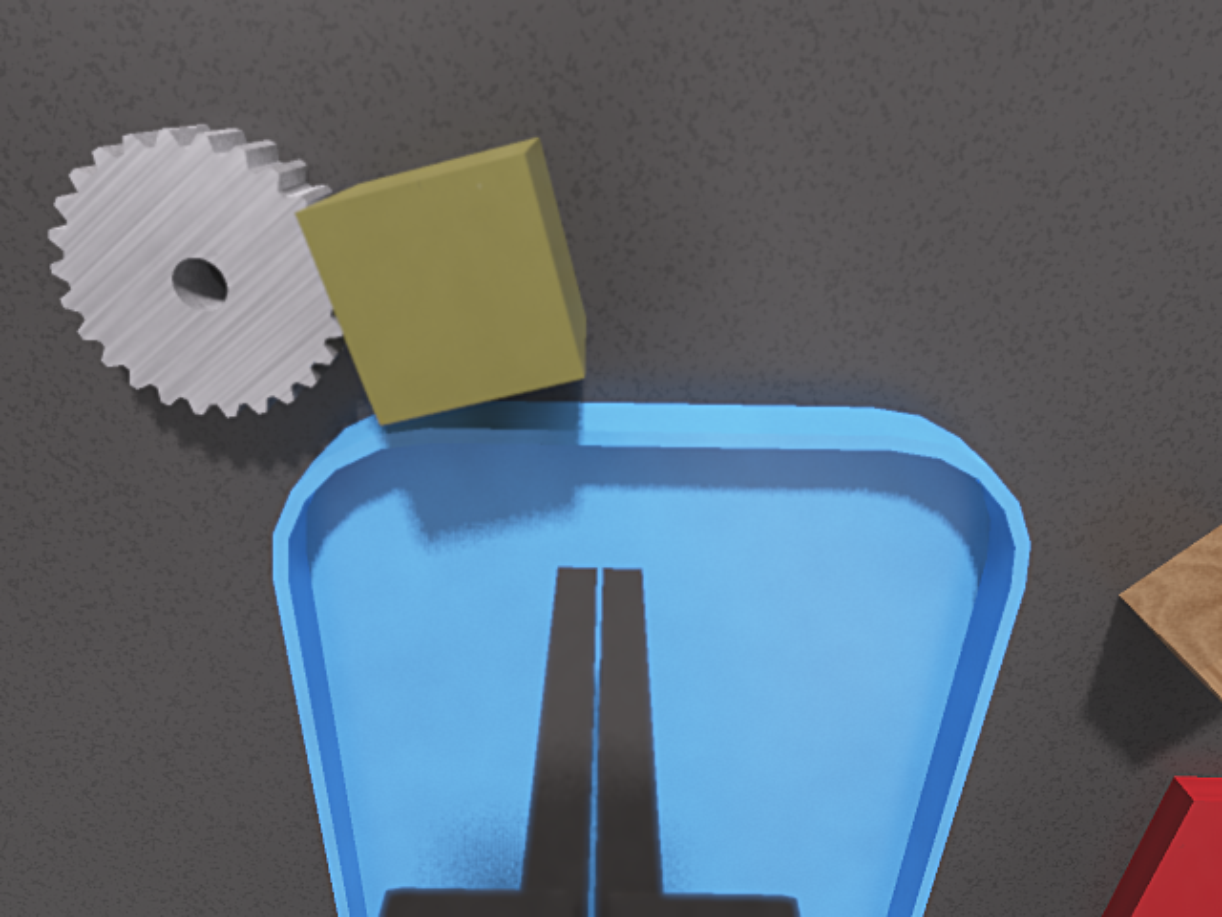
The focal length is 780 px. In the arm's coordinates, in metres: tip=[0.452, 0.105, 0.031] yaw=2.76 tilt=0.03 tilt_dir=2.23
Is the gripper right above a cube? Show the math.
Cube: at (451, 281)
Going straight down, the gripper lands at: (597, 490)
Error right in the image ≈ -0.022 m
Error up in the image ≈ 0.048 m
Image right, in the arm's axes = (cos(yaw), sin(yaw)) = (cos(2.76), sin(2.76)) = (-0.928, 0.372)
Image up, in the arm's axes = (-sin(yaw), cos(yaw)) = (-0.372, -0.928)
Move = error right × image right + error up × image up = -0.022 × (-0.928, 0.372) + 0.048 × (-0.372, -0.928) = (0.003, -0.053) m
New position = tip + move = (0.452, 0.105) + (0.003, -0.053) = (0.455, 0.052) m
Length of the move = √(0.003² + (-0.053)²) = 0.053 m
Lined up (within 0.02 m)? 0.053 ≥ 0.02, so no
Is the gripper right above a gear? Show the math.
Gear: at (178, 295)
Going straight down, the gripper lands at: (597, 490)
Error right in the image ≈ -0.069 m
Error up in the image ≈ 0.040 m
Image right, in the arm's axes = (cos(yaw), sin(yaw)) = (cos(2.76), sin(2.76)) = (-0.928, 0.372)
Image up, in the arm's axes = (-sin(yaw), cos(yaw)) = (-0.372, -0.928)
Move = error right × image right + error up × image up = -0.069 × (-0.928, 0.372) + 0.040 × (-0.372, -0.928) = (0.049, -0.063) m
New position = tip + move = (0.452, 0.105) + (0.049, -0.063) = (0.501, 0.042) m
Length of the move = √(0.049² + (-0.063)²) = 0.080 m
Lined up (within 0.02 m)? 0.080 ≥ 0.02, so no
